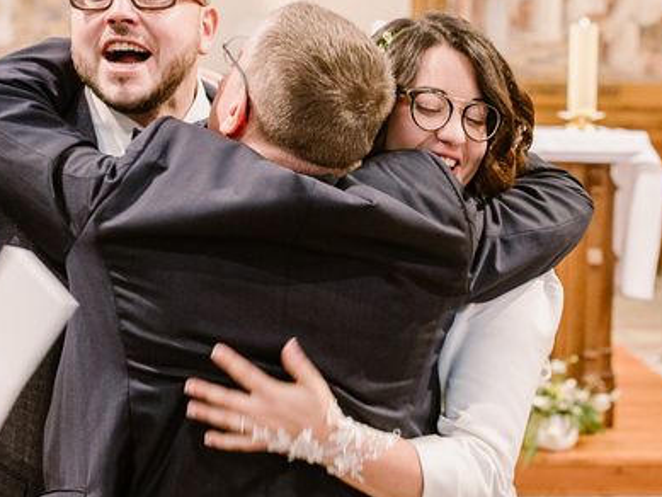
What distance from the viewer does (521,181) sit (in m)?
1.84

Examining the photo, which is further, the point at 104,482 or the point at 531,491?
the point at 531,491

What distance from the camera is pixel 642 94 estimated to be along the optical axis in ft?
38.3

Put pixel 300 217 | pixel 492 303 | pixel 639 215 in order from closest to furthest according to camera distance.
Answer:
pixel 300 217 → pixel 492 303 → pixel 639 215

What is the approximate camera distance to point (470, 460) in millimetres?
1503

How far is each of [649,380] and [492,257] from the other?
16.1 feet

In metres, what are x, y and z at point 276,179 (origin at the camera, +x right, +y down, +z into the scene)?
(-0.05, -0.07, 1.27)

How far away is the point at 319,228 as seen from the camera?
1286mm

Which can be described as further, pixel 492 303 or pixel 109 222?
pixel 492 303

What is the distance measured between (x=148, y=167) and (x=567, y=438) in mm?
3879

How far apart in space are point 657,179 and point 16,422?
10.7 feet

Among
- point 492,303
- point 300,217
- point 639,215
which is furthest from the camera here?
point 639,215

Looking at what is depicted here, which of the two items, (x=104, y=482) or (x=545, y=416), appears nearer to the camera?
(x=104, y=482)

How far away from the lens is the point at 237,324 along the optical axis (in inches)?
51.9

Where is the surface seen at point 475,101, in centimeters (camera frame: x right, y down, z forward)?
(19, -20, 168)

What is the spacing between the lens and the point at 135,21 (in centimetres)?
179

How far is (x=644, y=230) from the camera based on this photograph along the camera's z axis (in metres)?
4.47

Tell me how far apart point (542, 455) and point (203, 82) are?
10.2ft

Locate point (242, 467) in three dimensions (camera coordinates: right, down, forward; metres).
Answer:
(-0.10, 0.24, 1.37)

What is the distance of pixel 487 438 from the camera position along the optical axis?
1.54 meters

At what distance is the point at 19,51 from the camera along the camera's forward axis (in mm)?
1737

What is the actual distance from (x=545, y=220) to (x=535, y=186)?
135mm

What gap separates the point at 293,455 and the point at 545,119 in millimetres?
10767
